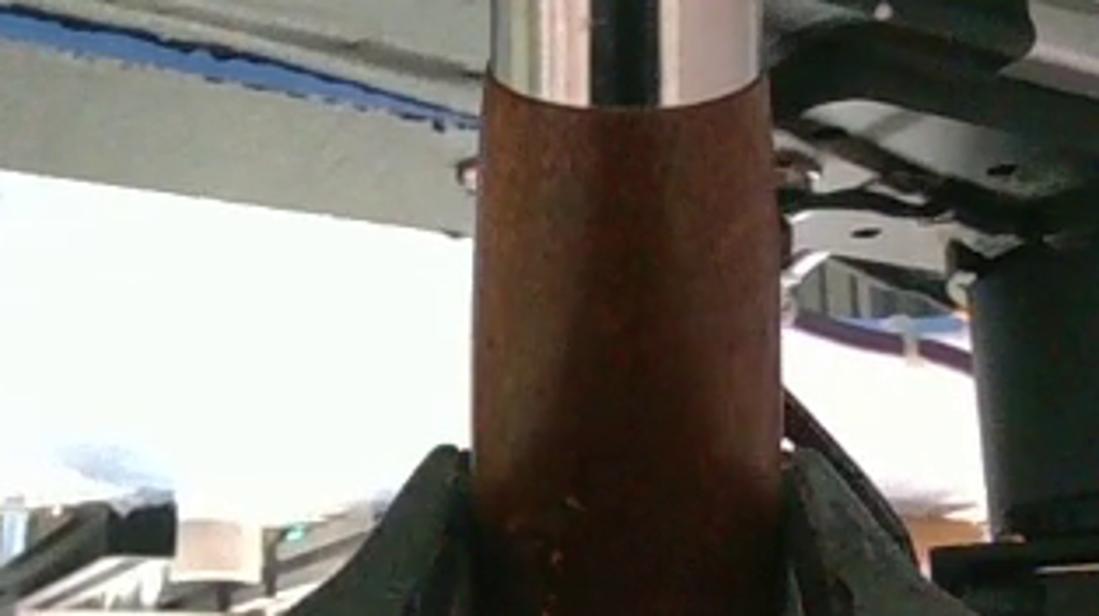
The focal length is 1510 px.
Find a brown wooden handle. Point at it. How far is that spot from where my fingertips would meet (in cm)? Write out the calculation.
Where the fingertips would meet: at (631, 468), depth ≈ 14.9 cm
Brown wooden handle: at (631, 215), depth ≈ 11.1 cm
Forward = object depth - fingertip depth = 11.1 - 14.9 = -3.8 cm
Right of the fingertips ≈ 0.0 cm
Down from the fingertips ≈ -2.3 cm
Distance = √(forward² + right² + down²) = √((-3.8)² + 0.0² + (-2.3)²) = 4.4 cm
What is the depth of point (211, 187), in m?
0.288
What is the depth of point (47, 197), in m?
0.298
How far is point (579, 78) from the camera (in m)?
0.110
